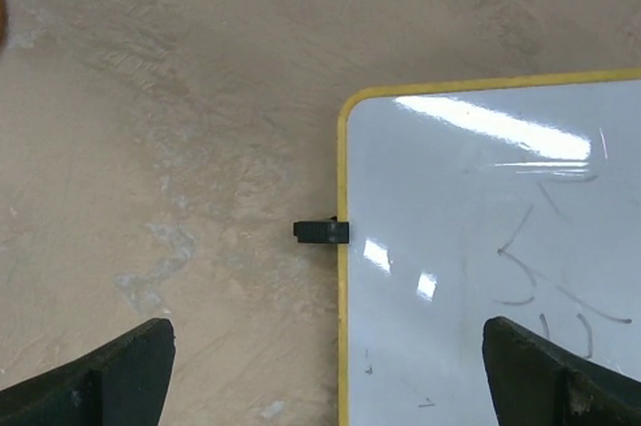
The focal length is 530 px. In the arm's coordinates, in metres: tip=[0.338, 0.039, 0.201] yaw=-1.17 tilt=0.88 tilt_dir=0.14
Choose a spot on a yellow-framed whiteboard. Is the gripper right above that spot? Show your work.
Yellow-framed whiteboard: at (536, 318)
Spot straight below the gripper: (241, 283)
Error right in the image: about 0.152 m
Error up in the image: about -0.019 m
Image right, in the arm's axes = (cos(yaw), sin(yaw)) = (cos(-1.17), sin(-1.17)) = (0.390, -0.921)
Image up, in the arm's axes = (-sin(yaw), cos(yaw)) = (0.921, 0.390)
Move = error right * image right + error up * image up = 0.152 * (0.390, -0.921) + (-0.019) * (0.921, 0.390) = (0.042, -0.147) m
New position = tip + move = (0.338, 0.039) + (0.042, -0.147) = (0.380, -0.108) m
Distance to move = sqrt(0.042^2 + (-0.147)^2) = 0.153 m
Lined up (within 0.02 m)? 0.153 >= 0.02, so no
